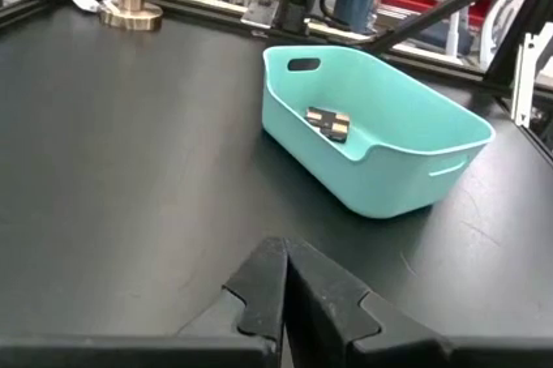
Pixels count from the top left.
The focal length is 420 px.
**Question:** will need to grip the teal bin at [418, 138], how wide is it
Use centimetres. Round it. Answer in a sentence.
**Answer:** I'd estimate 23 cm.

